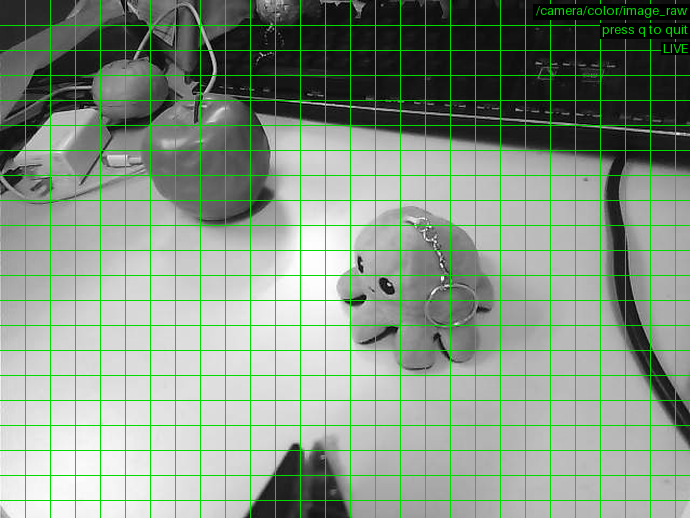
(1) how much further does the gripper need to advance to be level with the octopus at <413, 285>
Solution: 124 millimeters.
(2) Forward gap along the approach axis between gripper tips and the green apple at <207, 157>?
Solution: 223 millimeters.
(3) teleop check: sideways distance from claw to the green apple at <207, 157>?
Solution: 83 millimeters left.
